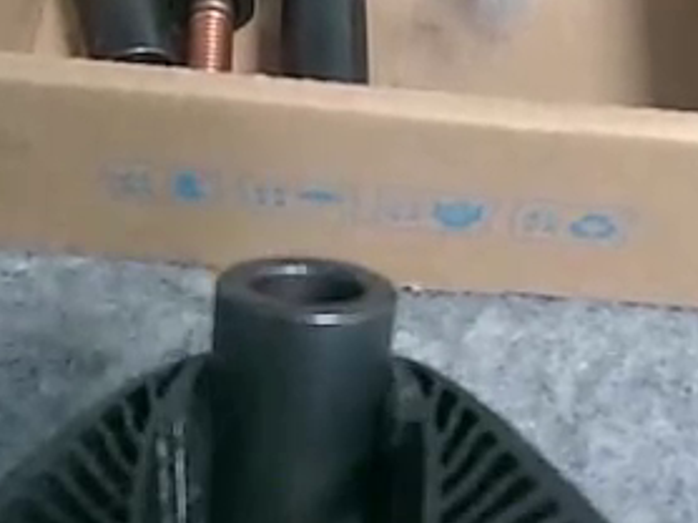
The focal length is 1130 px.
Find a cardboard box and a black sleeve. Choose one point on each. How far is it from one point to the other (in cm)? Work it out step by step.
Cardboard box: pixel (377, 209), depth ≈ 18.6 cm
Black sleeve: pixel (295, 401), depth ≈ 11.4 cm
Offset across the image ≈ 1.9 cm
Depth offset = 18.6 - 11.4 = 7.2 cm
Straight-line distance = sqrt(offset across the image^2 + depth offset^2) = sqrt(1.9^2 + 7.2^2) = 7.4 cm
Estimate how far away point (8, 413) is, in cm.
18.9
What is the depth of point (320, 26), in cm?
22.2
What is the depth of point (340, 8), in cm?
22.6
